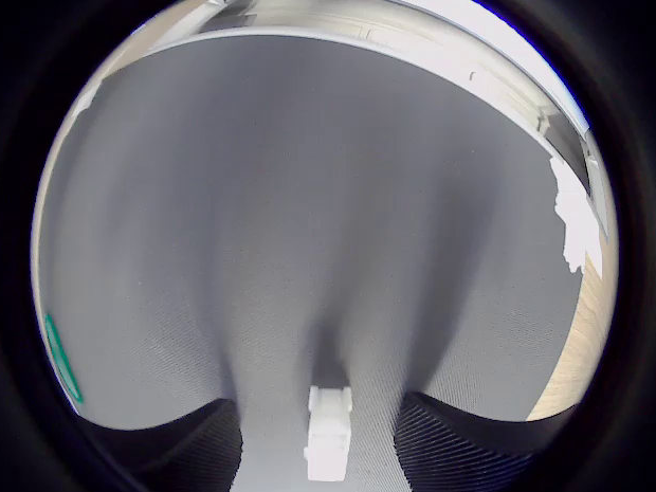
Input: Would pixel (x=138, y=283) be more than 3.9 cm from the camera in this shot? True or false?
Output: true
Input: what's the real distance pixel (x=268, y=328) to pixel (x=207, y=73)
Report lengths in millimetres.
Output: 91
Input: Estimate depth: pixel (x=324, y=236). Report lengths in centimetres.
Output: 7.7
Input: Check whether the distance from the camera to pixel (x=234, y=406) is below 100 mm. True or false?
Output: true
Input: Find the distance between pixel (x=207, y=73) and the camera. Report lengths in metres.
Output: 0.080
